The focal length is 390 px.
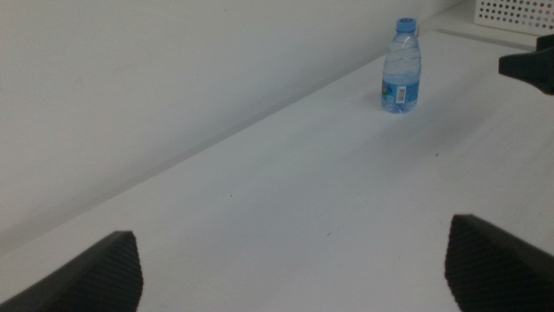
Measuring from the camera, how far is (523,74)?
0.462m

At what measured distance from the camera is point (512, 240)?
0.097m

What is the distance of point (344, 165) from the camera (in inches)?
24.73

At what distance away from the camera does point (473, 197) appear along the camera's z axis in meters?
0.546

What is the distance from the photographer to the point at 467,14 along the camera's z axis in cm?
106.8

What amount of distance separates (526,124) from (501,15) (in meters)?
0.454

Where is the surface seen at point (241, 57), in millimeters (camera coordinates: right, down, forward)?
(-73, -186, 725)

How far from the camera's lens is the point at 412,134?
0.666m

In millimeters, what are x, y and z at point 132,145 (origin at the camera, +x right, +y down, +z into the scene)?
(-253, -22, 670)

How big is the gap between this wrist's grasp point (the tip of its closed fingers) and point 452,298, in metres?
0.387

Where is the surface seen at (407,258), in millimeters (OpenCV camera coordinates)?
(155, 123, 482)

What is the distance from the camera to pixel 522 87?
0.740m

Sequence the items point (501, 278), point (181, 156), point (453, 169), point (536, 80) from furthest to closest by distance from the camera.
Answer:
point (181, 156) > point (453, 169) > point (536, 80) > point (501, 278)

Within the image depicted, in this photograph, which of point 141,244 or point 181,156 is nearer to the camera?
point 141,244

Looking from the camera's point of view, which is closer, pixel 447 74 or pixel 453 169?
pixel 453 169

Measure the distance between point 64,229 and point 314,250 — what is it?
382mm

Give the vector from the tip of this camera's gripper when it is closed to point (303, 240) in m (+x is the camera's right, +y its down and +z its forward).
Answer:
(0.026, 0.081, 0.404)

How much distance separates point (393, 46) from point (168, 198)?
461 millimetres

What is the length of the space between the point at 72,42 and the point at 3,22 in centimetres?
8.3

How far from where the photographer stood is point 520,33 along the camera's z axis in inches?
37.47

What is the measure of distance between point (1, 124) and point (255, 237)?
0.374 metres

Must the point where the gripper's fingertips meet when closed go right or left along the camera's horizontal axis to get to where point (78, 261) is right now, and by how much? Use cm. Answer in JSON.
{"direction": "left", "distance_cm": 5.3}

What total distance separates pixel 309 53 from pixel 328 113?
159mm

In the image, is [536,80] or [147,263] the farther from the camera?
[147,263]

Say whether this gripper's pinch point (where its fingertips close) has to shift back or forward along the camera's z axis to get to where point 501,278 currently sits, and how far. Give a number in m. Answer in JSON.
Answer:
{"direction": "back", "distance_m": 0.026}

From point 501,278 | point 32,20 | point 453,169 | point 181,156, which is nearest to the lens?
point 501,278

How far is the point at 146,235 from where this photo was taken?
22.26 inches
